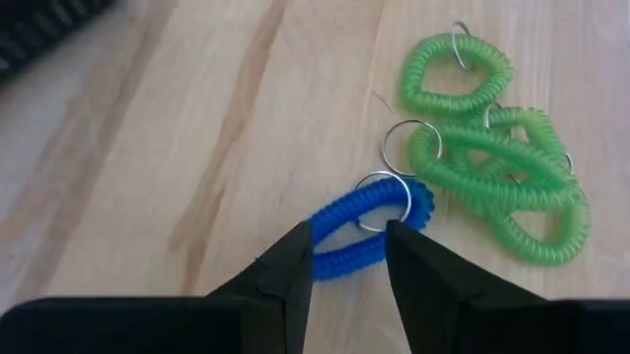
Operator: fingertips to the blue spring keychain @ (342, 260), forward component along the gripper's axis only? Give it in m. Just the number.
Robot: 0.006
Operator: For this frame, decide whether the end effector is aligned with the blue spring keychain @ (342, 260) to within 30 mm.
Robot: Yes.
